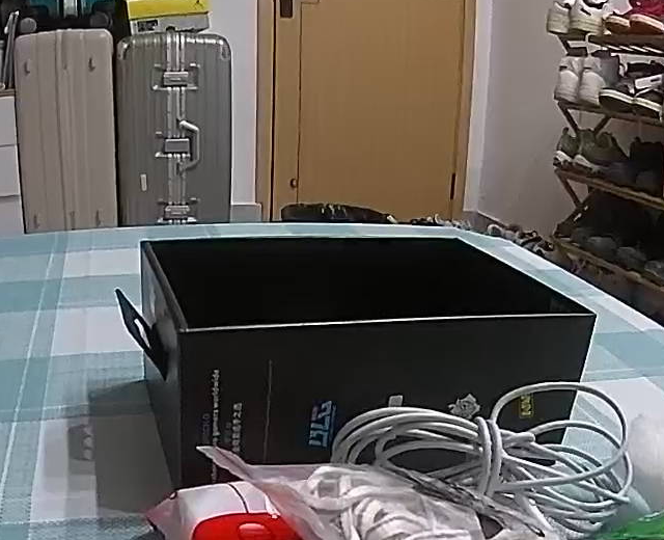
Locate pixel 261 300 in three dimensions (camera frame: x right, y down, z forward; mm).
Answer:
(-35, 15, 322)

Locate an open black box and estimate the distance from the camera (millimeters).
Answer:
(363, 333), 215 millimeters

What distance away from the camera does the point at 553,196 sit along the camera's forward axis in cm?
232.0

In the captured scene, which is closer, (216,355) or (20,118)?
(216,355)

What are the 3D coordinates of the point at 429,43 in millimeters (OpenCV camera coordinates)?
(440, -968, 2585)

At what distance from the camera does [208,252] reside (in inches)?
12.01

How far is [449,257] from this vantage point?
353 millimetres

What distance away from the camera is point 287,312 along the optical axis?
33.0cm

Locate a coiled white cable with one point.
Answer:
[488,448]

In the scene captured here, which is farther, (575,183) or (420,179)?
(420,179)

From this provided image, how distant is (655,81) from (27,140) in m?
1.76

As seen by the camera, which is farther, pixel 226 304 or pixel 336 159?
pixel 336 159

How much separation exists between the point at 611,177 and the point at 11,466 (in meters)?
1.76

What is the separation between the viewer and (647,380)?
15.36 inches

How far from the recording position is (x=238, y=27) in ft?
7.57

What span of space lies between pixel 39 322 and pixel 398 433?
26.4 cm

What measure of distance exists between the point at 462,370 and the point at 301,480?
9.3cm

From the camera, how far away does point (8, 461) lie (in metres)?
0.23

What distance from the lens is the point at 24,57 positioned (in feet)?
5.46
